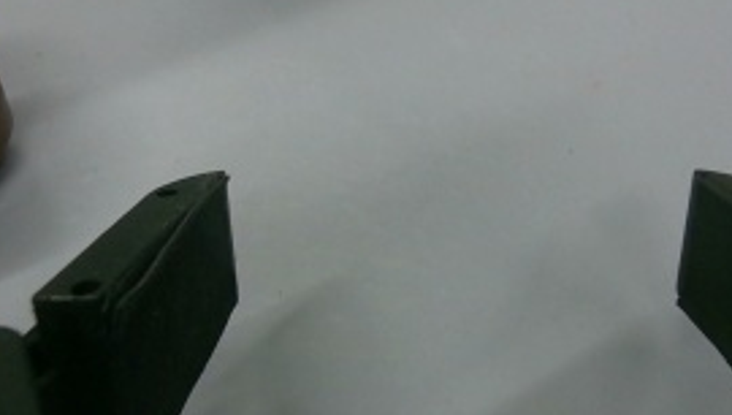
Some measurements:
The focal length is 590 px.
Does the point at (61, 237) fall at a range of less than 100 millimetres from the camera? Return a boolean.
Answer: false
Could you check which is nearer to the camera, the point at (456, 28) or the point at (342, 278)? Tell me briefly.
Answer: That's the point at (342, 278).
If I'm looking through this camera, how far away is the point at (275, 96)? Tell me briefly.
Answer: Roughly 149 millimetres from the viewpoint.
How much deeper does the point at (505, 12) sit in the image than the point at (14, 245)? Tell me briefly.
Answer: By about 30 millimetres.
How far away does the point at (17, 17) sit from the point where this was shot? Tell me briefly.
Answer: It's roughly 175 millimetres from the lens.
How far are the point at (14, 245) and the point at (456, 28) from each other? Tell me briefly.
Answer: Around 117 millimetres.
